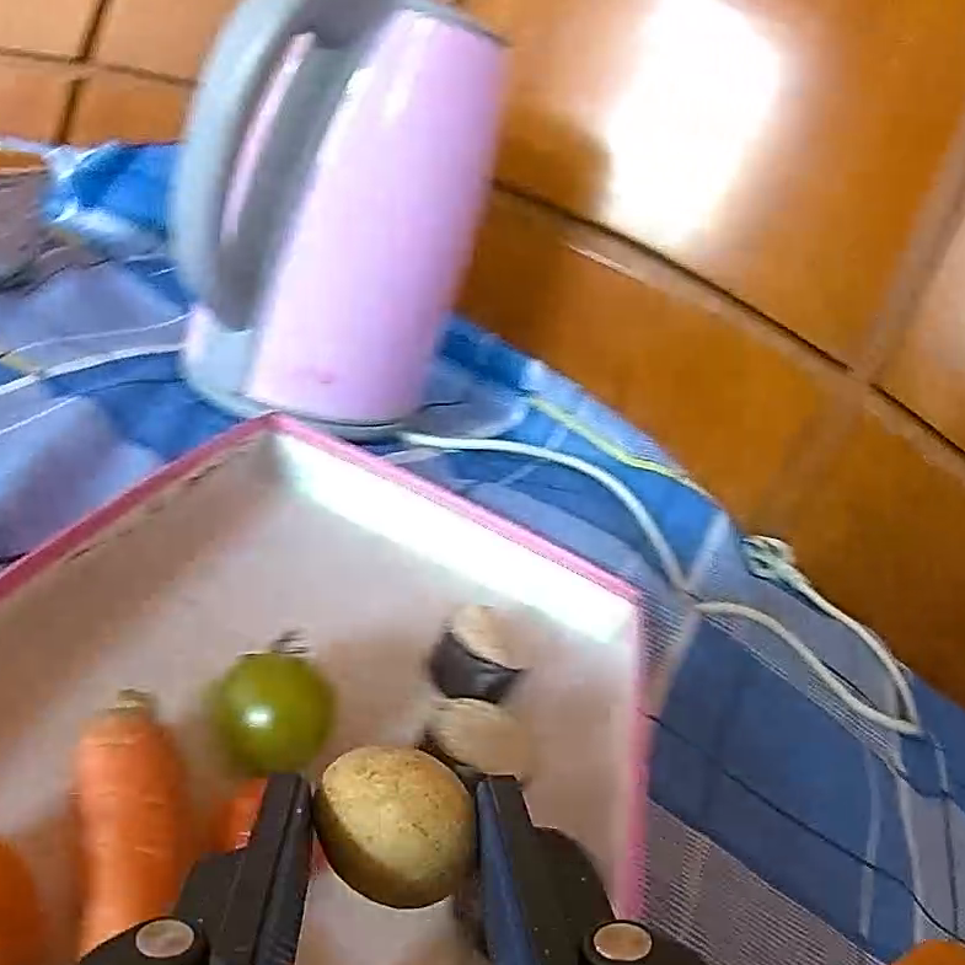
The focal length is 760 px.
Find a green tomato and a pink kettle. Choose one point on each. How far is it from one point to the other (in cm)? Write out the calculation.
Green tomato: at (273, 712), depth ~ 19.6 cm
Pink kettle: at (347, 208), depth ~ 33.2 cm
Gap across the image ~ 21.8 cm
Depth gap = 33.2 - 19.6 = 13.6 cm
Total distance = sqrt(gap across the image**2 + depth gap**2) = sqrt(21.8**2 + 13.6**2) = 25.7 cm
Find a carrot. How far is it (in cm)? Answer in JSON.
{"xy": [128, 829], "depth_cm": 15.0}
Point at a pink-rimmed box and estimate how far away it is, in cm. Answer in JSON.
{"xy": [101, 626], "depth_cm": 23.1}
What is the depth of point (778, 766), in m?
0.32
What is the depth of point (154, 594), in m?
0.26
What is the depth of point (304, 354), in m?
0.37
